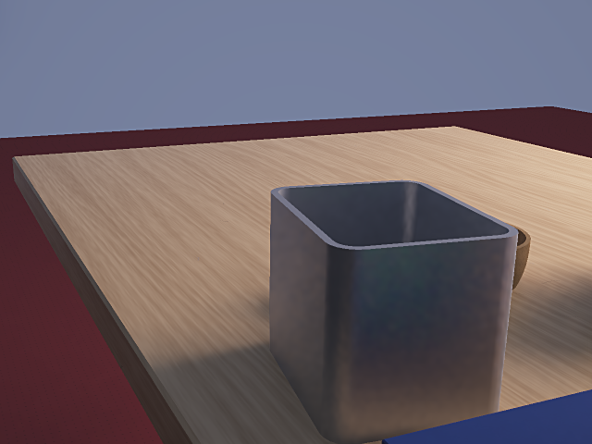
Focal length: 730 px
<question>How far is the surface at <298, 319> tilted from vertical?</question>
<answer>about 0 degrees</answer>
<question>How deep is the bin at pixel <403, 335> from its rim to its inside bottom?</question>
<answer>about 7.8 centimetres</answer>
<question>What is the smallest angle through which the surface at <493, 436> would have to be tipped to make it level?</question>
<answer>about 0 degrees</answer>
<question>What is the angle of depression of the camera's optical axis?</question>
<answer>about 17 degrees</answer>
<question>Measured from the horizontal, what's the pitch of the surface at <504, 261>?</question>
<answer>about 90 degrees</answer>
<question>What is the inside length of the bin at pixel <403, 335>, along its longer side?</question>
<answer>about 9.2 centimetres</answer>
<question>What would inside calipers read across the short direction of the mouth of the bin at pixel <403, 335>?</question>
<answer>about 7.4 centimetres</answer>
